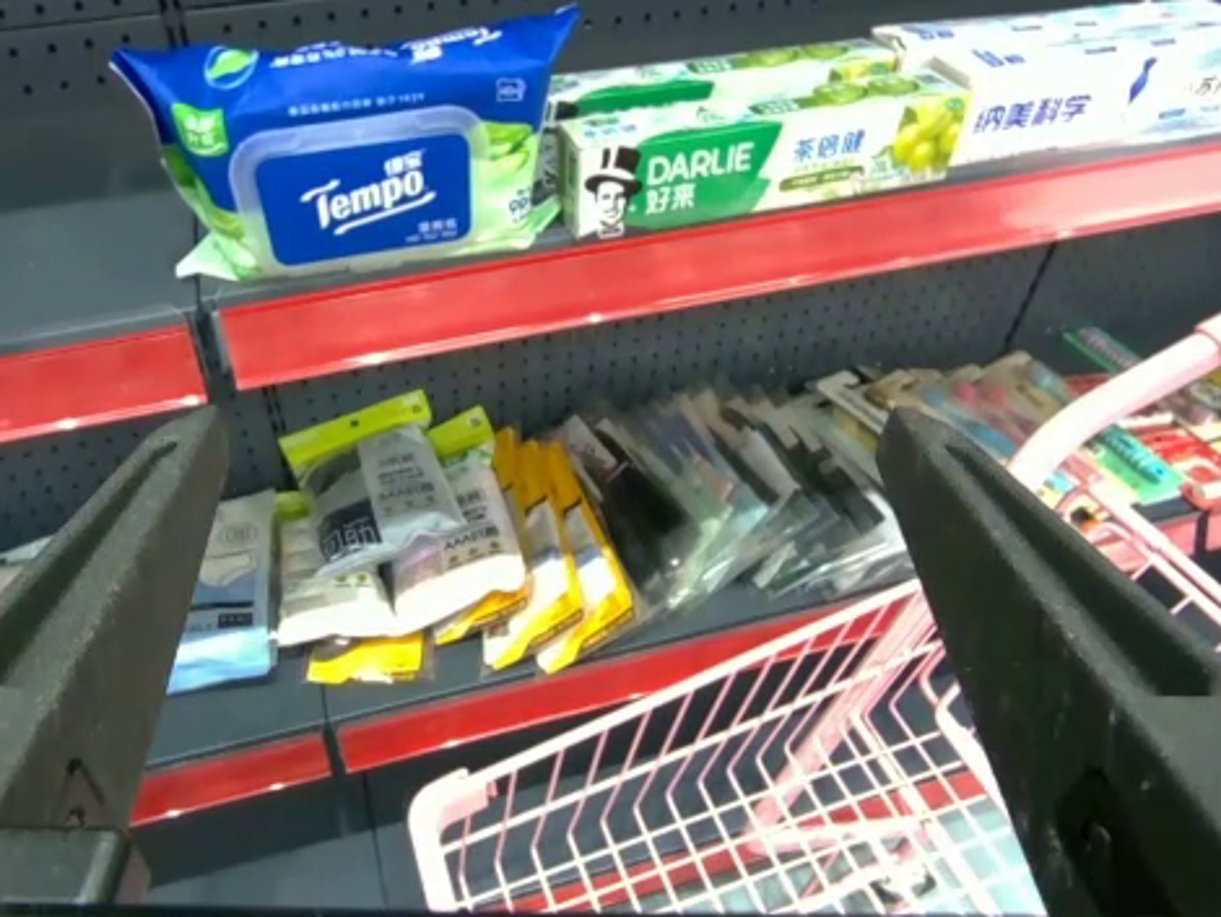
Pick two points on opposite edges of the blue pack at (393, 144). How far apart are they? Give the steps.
Real size ~ 16.9 cm
Edge pixels: (167, 166), (539, 130)
Size in the image = sqrt((539 - 167)**2 + (166 - 130)**2) = 374 px
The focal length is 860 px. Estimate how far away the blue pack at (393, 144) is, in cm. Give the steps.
Distance = focal length * real size / size in the image = 860 * 16.9 / 374 = 38.9 cm
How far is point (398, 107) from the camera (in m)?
0.365
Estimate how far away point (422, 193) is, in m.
0.392
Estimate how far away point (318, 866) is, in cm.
106.6
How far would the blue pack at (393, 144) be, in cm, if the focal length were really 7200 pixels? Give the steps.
Distance = focal length * real size / size in the image = 7200 * 16.9 / 374 = 325.3 cm
